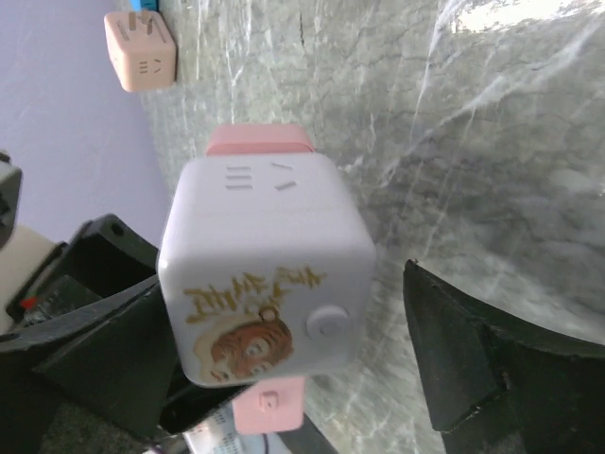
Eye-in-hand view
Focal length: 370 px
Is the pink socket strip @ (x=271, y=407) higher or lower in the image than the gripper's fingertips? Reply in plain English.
The pink socket strip @ (x=271, y=407) is lower in the image.

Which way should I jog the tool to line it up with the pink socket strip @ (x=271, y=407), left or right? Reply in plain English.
In the photo, the pink socket strip @ (x=271, y=407) is found to the left of the gripper.

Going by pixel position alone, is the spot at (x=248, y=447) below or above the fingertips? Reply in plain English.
The spot at (x=248, y=447) appears below the fingertips in the image.

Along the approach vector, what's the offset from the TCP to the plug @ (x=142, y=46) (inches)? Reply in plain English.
In the pointing direction, the distance still to close between the jaws and the plug @ (x=142, y=46) is 11.3 in.

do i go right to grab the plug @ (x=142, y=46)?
Nope

